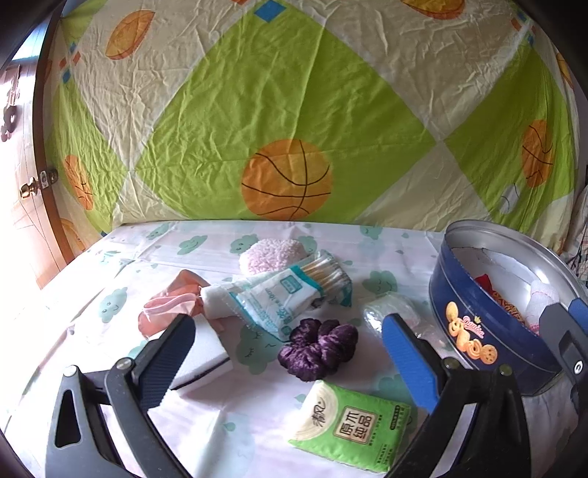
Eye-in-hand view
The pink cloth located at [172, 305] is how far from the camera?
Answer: ~7.2 inches
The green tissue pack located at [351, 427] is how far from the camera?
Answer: ~3.9 inches
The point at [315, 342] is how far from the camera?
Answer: ~6.5 inches
